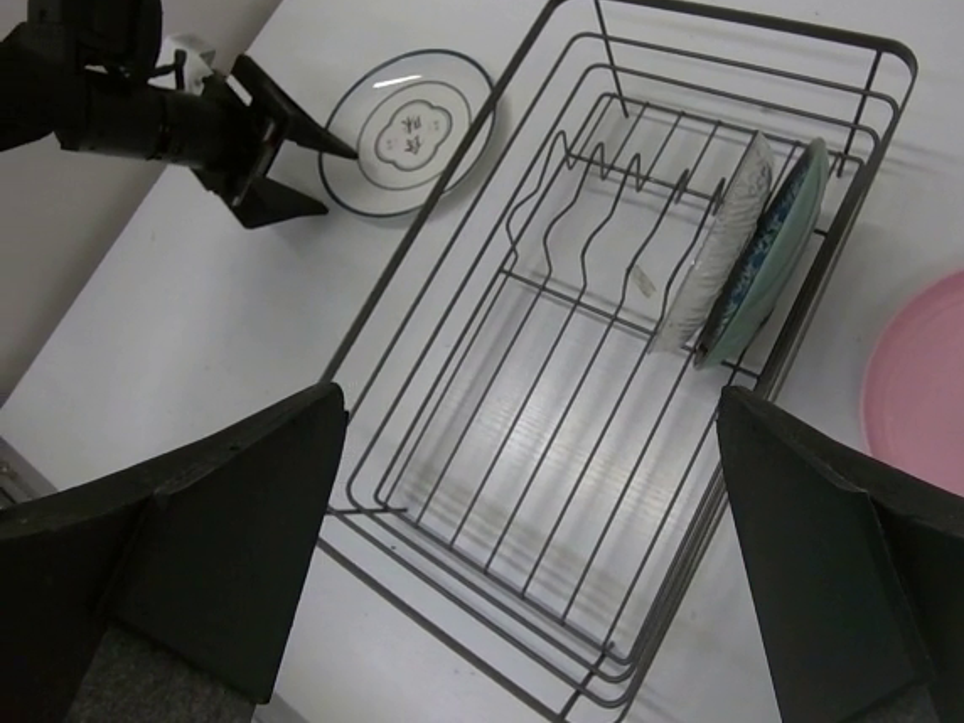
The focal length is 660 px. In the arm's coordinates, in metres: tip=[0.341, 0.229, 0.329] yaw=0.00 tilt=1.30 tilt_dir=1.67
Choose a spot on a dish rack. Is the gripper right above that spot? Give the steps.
Dish rack: pixel (530, 496)
Going straight down, the gripper lands at: (701, 529)
Gap right in the image: about -0.115 m
Gap up in the image: about 0.024 m
Image right, in the arm's axes = (cos(yaw), sin(yaw)) = (cos(0.00), sin(0.00)) = (1.000, 0.000)
Image up, in the arm's axes = (-sin(yaw), cos(yaw)) = (0.000, 1.000)
Move = gap right * image right + gap up * image up = -0.115 * (1.000, 0.000) + 0.024 * (0.000, 1.000) = (-0.115, 0.024) m
Target = tip + move = (0.341, 0.229) + (-0.115, 0.024) = (0.226, 0.253) m
Length of the move = sqrt((-0.115)^2 + 0.024^2) = 0.117 m
Lined up (within 0.02 m)? 0.117 >= 0.02, so no
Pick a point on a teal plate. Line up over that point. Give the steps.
Teal plate: pixel (762, 272)
Going straight down, the gripper lands at: (701, 529)
Gap right in the image: about 0.054 m
Gap up in the image: about 0.109 m
Image right, in the arm's axes = (cos(yaw), sin(yaw)) = (cos(0.00), sin(0.00)) = (1.000, 0.000)
Image up, in the arm's axes = (-sin(yaw), cos(yaw)) = (0.000, 1.000)
Move = gap right * image right + gap up * image up = 0.054 * (1.000, 0.000) + 0.109 * (0.000, 1.000) = (0.054, 0.109) m
Target = tip + move = (0.341, 0.229) + (0.054, 0.109) = (0.395, 0.338) m
Length of the move = sqrt(0.054^2 + 0.109^2) = 0.122 m
Lined up before moving (within 0.02 m)? 0.122 >= 0.02, so no
